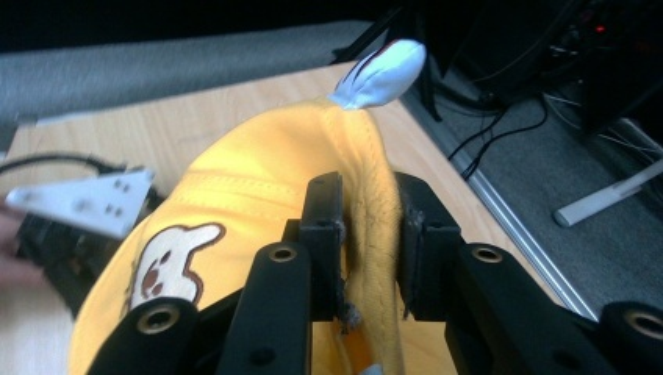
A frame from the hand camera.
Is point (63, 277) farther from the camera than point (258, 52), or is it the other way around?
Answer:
Point (258, 52).
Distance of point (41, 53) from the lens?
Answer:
1181 millimetres.
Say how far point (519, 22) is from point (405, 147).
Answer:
985 millimetres.
